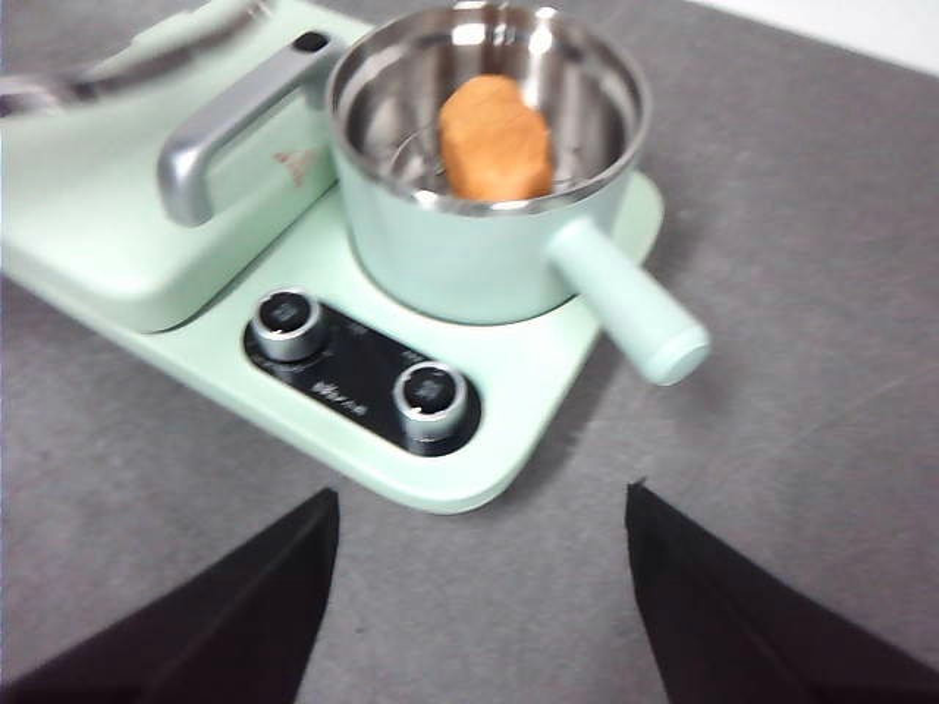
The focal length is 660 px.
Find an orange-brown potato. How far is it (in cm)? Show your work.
Pixel: (496, 135)
Endpoints: (438, 146), (547, 130)
Apparent size = √((547 - 438)² + (146 - 130)²) = 110 px
Actual size ≈ 5.5 cm
Distance from the camera = focal length × actual size / apparent size = 660 × 5.5 / 110 = 33.0 cm
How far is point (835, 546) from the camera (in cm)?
34.9
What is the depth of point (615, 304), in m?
0.287
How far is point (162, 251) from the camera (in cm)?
33.0
